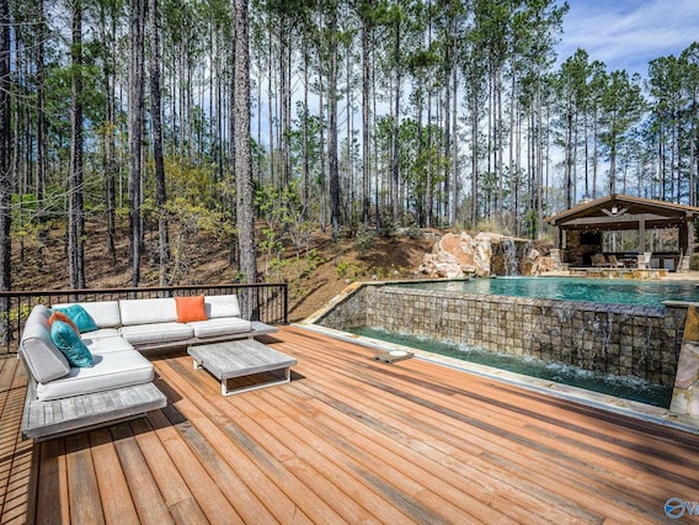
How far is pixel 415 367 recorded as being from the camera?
3.95 meters

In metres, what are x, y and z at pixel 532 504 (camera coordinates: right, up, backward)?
(0.91, -1.20, -1.77)

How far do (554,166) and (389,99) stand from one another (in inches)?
668

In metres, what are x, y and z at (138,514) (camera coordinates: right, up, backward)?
(-1.00, -1.19, -1.67)

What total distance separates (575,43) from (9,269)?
26.8m

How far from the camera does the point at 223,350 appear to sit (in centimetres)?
381

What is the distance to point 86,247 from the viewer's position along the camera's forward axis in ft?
52.2

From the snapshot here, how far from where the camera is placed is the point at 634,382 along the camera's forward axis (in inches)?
194

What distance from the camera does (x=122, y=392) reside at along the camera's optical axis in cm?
261

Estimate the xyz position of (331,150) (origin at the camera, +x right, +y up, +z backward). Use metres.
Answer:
(-0.73, 4.56, -14.50)

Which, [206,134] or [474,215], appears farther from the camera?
[206,134]

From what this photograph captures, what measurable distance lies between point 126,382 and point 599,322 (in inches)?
240

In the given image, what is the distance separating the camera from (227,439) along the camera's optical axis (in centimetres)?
240

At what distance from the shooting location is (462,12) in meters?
17.3

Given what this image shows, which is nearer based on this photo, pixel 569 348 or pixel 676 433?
pixel 676 433

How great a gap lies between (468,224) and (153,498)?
19930mm

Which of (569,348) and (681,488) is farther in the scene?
(569,348)

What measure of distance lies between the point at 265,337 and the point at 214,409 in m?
2.66

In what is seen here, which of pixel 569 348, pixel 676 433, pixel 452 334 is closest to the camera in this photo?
pixel 676 433

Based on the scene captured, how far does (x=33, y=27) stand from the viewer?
10467 millimetres

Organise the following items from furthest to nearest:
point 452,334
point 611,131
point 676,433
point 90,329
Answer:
point 611,131 → point 452,334 → point 90,329 → point 676,433

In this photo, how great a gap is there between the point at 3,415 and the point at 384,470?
9.90 feet

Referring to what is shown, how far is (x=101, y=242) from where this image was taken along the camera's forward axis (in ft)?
54.4
